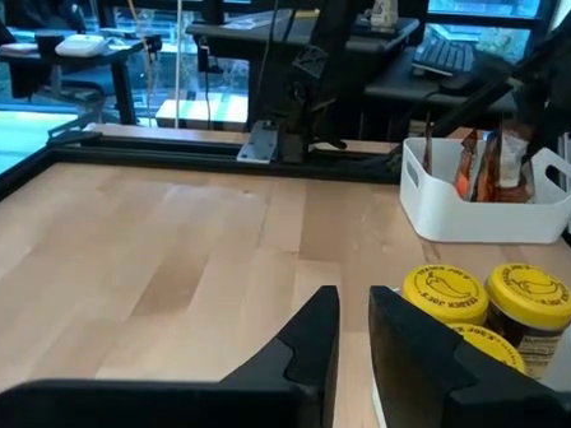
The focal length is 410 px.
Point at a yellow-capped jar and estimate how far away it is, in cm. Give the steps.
Position in the image: (442, 291)
Endpoints: (403, 292), (487, 296)
Size in pixels = sqrt((487 - 403)^2 + (296 - 292)^2) = 84 px
Real size: about 4.7 cm
Depth = focal length * real size / size in pixels = 410 * 4.7 / 84 = 22.9 cm
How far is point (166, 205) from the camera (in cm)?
52.9
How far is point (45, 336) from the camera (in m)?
0.338
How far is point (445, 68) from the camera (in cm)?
90.6
